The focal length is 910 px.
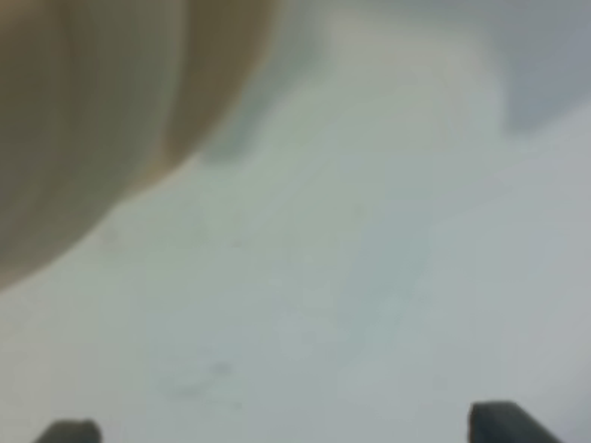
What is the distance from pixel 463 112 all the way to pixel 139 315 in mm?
79

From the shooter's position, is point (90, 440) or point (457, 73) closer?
point (90, 440)

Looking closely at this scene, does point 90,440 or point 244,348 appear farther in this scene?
point 244,348

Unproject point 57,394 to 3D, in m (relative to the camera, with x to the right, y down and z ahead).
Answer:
(-0.054, 0.039, 0.203)

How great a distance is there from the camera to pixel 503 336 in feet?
0.683

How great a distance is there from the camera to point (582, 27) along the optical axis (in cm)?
16.9

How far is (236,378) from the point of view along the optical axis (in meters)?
0.207

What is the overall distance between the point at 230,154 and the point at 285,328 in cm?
4.6

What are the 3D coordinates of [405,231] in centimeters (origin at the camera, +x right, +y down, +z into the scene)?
(2.3, 0.2, 19.1)

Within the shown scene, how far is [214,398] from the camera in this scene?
0.686 feet

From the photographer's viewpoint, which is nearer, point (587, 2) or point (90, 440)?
point (90, 440)

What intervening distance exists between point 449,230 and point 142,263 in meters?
0.064

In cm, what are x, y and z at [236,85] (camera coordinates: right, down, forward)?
(-1.1, -2.5, 16.6)

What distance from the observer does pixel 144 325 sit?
7.68 inches

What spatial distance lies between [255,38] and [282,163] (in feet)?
0.089

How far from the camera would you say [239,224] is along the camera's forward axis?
0.184 metres

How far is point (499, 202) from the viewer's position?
189mm

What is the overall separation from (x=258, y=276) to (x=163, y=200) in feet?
0.092

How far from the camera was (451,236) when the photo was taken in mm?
192

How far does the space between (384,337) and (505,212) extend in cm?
3.9

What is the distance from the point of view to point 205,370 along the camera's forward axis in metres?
0.204
